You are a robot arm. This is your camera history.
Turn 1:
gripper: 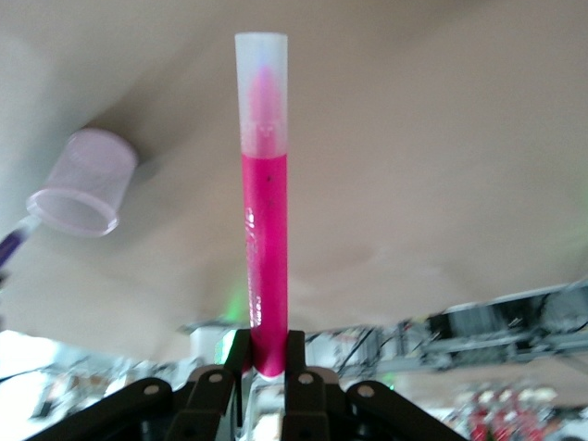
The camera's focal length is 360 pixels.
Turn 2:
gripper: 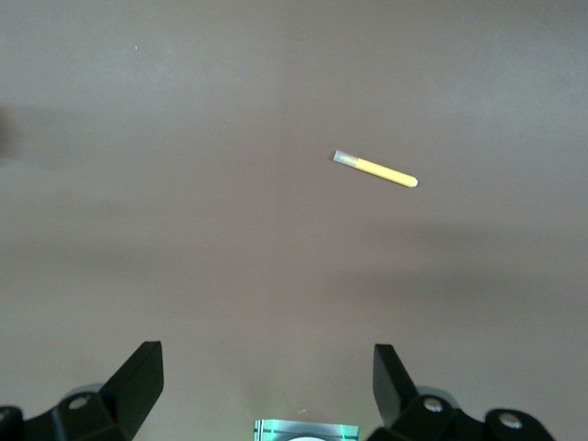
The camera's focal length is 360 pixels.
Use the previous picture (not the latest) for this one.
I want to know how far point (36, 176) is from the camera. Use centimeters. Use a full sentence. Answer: From where the picture was taken, point (36, 176) is about 51.0 centimetres away.
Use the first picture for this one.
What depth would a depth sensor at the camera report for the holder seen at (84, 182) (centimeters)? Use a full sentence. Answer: The holder seen at (84, 182) lies at roughly 40.1 centimetres from the camera.
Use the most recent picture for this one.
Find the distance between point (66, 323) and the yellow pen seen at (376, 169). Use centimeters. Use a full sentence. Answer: Point (66, 323) and the yellow pen seen at (376, 169) sit about 58.9 centimetres from each other.
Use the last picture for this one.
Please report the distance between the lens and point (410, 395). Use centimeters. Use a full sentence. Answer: Point (410, 395) sits 11.3 centimetres from the camera.
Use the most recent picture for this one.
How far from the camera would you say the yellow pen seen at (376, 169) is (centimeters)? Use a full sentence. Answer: The camera sees the yellow pen seen at (376, 169) at a depth of 54.5 centimetres.
